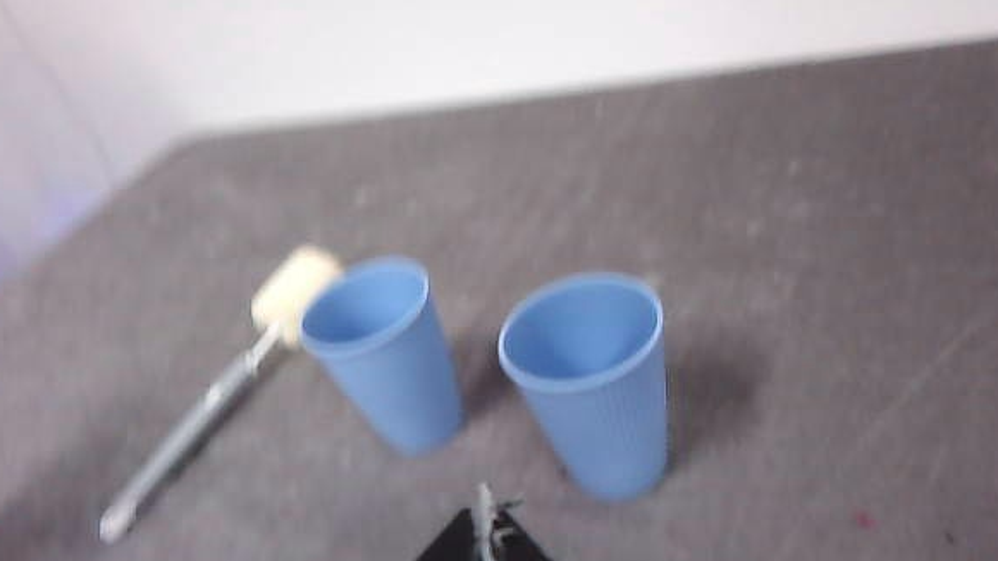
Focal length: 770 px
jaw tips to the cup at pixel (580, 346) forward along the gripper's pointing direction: 11 in
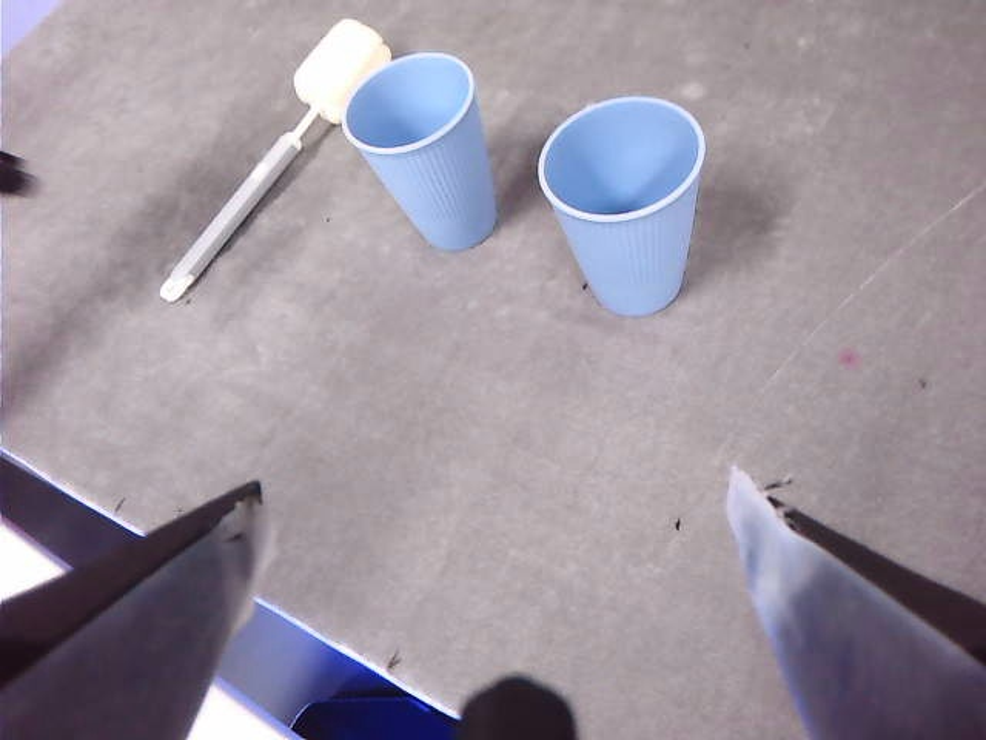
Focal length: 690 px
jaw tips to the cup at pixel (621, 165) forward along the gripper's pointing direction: 12 in
